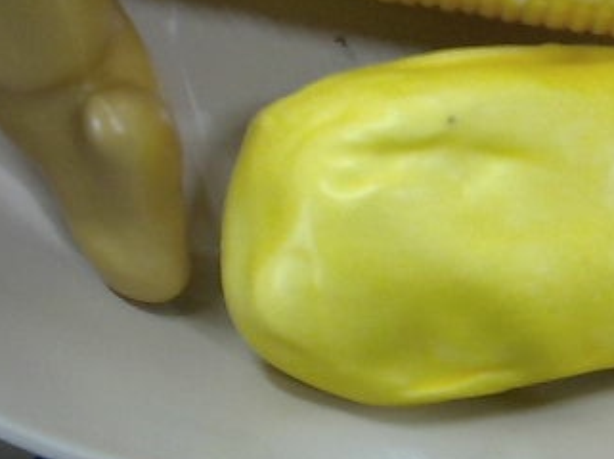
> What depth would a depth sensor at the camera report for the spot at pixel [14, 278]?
Approximately 16.7 cm.
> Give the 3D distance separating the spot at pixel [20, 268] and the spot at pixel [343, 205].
Approximately 6.7 cm.
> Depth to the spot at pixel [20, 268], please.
Approximately 17.0 cm.
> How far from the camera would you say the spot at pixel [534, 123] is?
Approximately 14.3 cm.
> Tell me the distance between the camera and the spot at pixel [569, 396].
Approximately 15.2 cm.
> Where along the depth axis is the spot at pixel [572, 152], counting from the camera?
Approximately 14.3 cm.
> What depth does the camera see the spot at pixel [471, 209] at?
Approximately 14.0 cm.
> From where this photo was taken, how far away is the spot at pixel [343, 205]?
Approximately 14.2 cm.
